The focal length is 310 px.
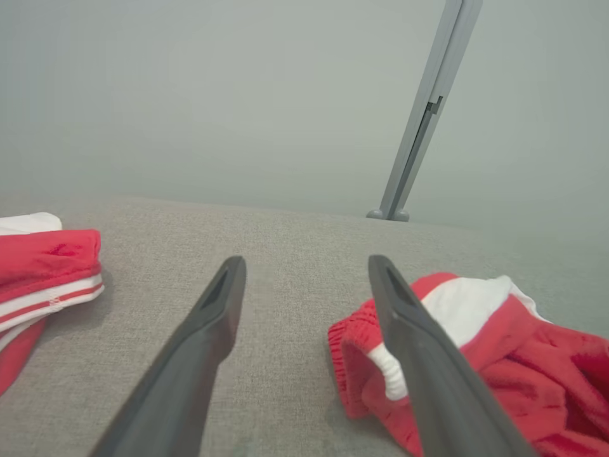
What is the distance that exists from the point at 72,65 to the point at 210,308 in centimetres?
65.9

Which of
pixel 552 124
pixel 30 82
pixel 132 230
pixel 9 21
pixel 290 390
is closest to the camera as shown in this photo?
pixel 290 390

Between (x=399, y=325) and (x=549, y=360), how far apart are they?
0.160 metres

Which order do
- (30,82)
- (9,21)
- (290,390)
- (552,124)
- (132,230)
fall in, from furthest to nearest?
1. (552,124)
2. (30,82)
3. (9,21)
4. (132,230)
5. (290,390)

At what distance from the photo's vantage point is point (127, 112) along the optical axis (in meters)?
0.584

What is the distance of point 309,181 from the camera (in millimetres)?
690

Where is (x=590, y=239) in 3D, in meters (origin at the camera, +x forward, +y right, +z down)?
(0.854, 0.830, 0.031)

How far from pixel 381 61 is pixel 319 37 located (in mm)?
122

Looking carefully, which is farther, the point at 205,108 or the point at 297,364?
the point at 205,108

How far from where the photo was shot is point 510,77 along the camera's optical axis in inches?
24.28

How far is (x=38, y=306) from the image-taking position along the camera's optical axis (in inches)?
7.26

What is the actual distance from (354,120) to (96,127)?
492 millimetres

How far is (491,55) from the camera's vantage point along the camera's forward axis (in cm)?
59.4

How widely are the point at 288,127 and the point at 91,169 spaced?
0.402m

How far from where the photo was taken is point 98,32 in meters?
0.516

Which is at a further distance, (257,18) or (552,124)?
(552,124)

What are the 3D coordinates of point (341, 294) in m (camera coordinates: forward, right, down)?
(0.271, 0.033, 0.058)

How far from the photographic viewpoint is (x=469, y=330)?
15.3 centimetres

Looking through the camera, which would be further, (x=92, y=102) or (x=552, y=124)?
(x=552, y=124)

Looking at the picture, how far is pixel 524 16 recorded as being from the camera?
1.840 feet

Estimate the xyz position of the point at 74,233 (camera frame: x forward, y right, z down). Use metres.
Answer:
(0.218, -0.159, 0.003)

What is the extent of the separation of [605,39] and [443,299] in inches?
31.13

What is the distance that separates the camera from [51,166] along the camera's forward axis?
62.1cm
